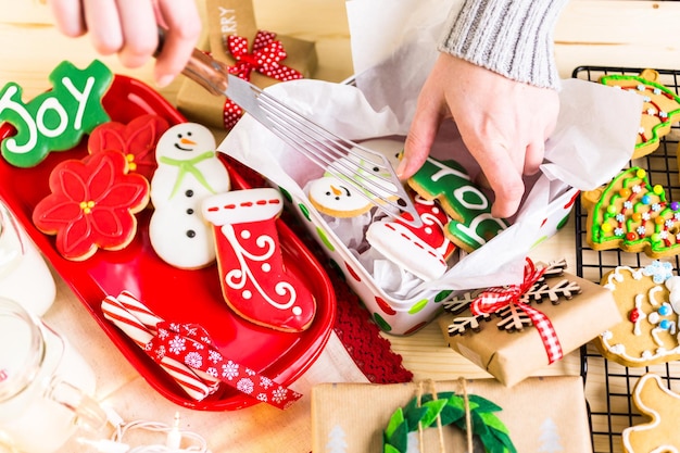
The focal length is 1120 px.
Checking: how far is the red stocking cookie at pixel 256,261 from my camera right now? Round it. Answer in a sentence. The depth of the red stocking cookie at pixel 256,261 is 79 centimeters.
